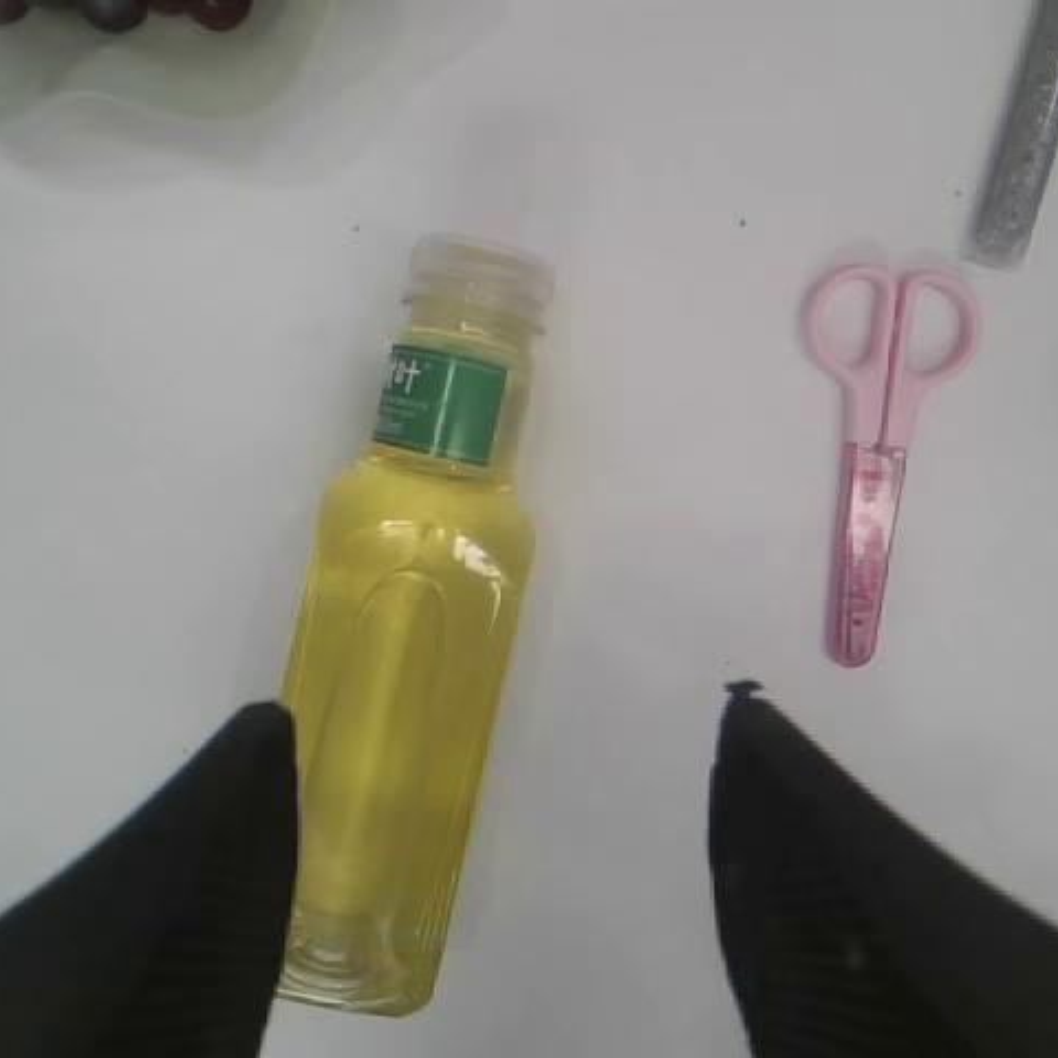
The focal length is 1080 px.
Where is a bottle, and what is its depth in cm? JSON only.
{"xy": [419, 686], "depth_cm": 28.2}
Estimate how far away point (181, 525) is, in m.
0.328
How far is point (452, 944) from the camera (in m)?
0.340
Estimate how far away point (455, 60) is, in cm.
32.3
